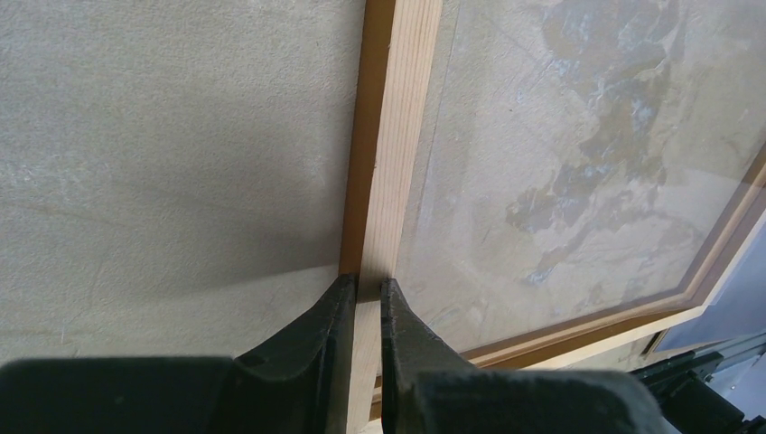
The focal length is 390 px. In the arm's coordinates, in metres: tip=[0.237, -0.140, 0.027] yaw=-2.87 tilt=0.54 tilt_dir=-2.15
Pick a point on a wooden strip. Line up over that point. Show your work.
Wooden strip: pixel (400, 22)
Where the gripper would land: (352, 260)
Gap right in the picture ≈ 0.012 m
Gap up in the picture ≈ 0.089 m
Picture right, in the arm's axes = (cos(yaw), sin(yaw)) = (cos(-2.87), sin(-2.87)) = (-0.963, -0.268)
Picture up, in the arm's axes = (-sin(yaw), cos(yaw)) = (0.268, -0.963)
Move = gap right * picture right + gap up * picture up = 0.012 * (-0.963, -0.268) + 0.089 * (0.268, -0.963) = (0.012, -0.089) m
Target = tip + move = (0.237, -0.140) + (0.012, -0.089) = (0.249, -0.229) m
Length of the move = sqrt(0.012^2 + (-0.089)^2) = 0.090 m
Lined up before moving (within 0.02 m)? 0.090 >= 0.02, so no
